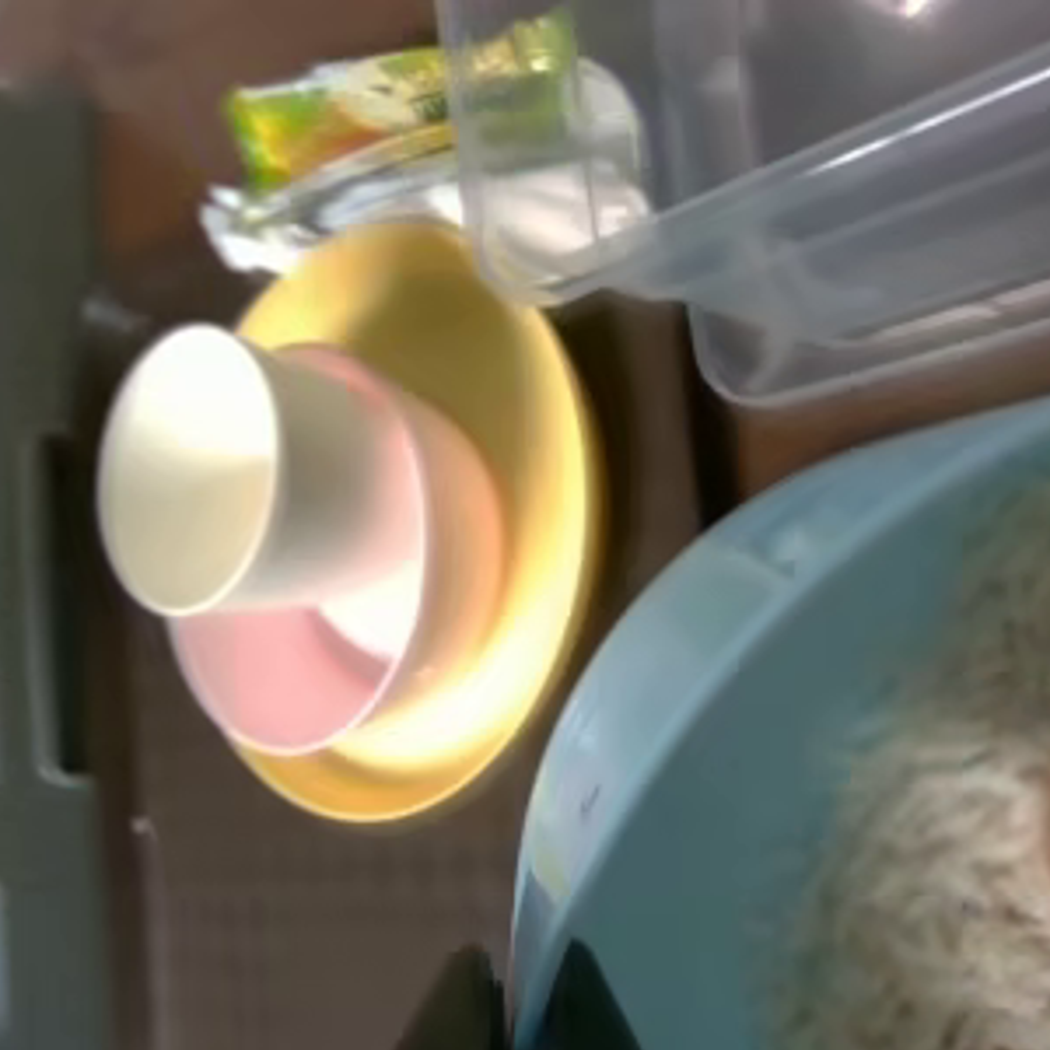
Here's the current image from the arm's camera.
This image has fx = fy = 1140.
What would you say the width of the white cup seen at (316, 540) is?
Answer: approx. 8.9 cm
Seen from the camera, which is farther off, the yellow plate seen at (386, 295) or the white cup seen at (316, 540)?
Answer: the yellow plate
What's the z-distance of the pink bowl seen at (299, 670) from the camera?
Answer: approx. 36.4 cm
